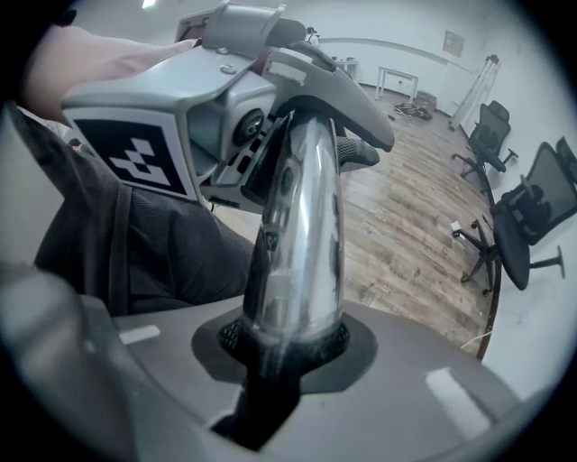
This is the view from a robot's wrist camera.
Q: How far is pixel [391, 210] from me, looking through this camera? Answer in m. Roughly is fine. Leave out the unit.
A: 0.89
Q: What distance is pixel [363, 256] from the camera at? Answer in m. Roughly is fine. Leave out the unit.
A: 0.79
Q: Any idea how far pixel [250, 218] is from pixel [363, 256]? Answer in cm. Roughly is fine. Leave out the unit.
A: 84
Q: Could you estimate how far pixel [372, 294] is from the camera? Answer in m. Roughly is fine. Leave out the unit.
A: 0.68
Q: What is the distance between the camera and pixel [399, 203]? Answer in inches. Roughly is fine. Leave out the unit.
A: 36
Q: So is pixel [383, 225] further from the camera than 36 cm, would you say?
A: Yep.
